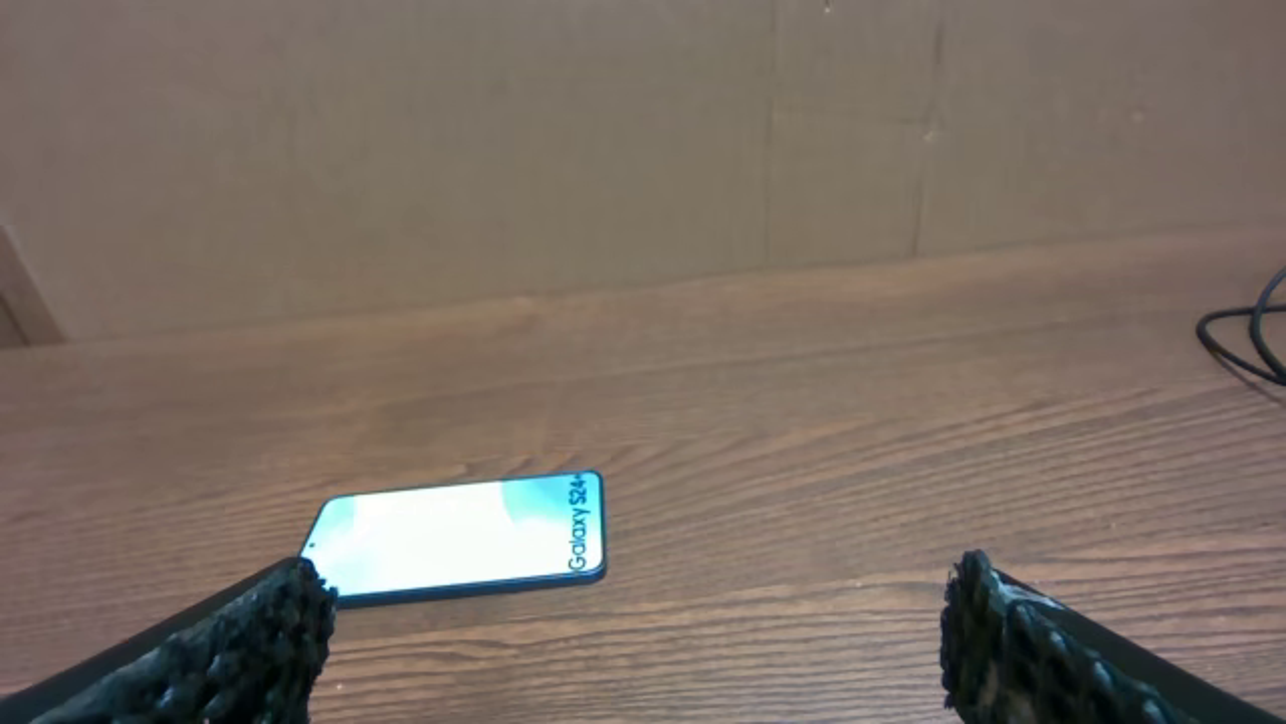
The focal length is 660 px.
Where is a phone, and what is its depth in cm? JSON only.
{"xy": [497, 535], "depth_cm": 33.8}
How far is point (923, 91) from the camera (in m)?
0.561
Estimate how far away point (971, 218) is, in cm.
62.0
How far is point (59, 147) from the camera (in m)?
0.524
